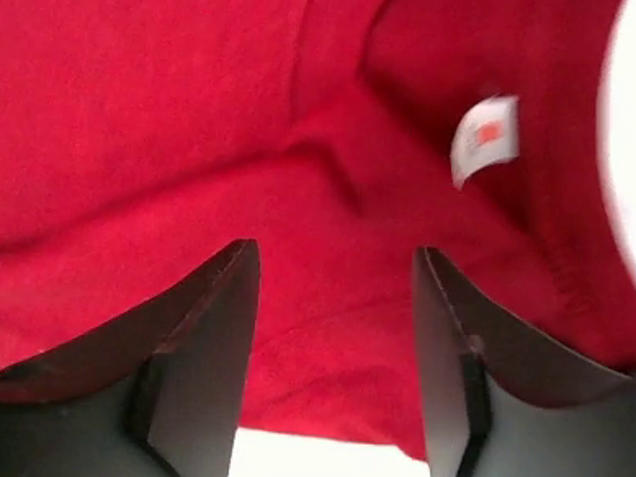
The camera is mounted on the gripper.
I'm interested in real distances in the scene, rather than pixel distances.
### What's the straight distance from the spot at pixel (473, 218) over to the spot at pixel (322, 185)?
Around 5.0 cm.

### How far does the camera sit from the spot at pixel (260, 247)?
Around 23.3 cm.

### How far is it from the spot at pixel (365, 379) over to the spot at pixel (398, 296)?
Around 4.5 cm.

